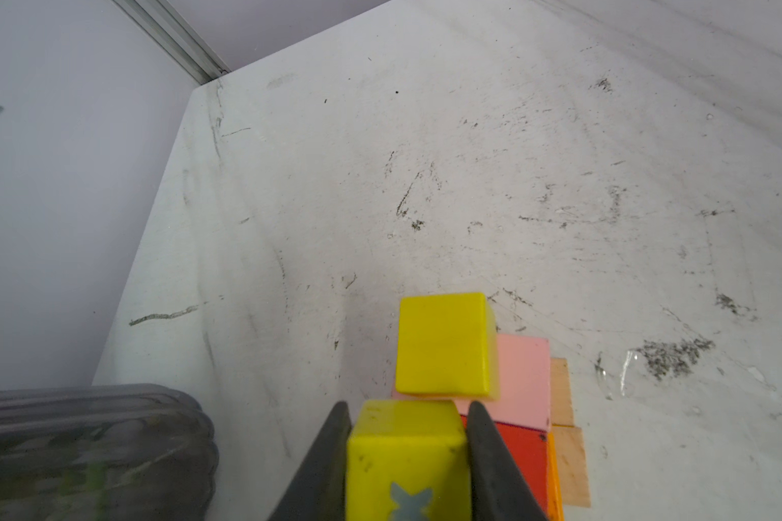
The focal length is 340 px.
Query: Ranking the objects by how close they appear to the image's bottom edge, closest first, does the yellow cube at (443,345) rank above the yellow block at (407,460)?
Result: No.
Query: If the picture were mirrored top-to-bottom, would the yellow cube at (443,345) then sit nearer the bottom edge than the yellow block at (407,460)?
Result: Yes.
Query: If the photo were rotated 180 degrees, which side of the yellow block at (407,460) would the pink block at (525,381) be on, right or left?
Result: Left.
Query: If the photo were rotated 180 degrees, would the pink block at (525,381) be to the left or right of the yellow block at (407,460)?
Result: Left.
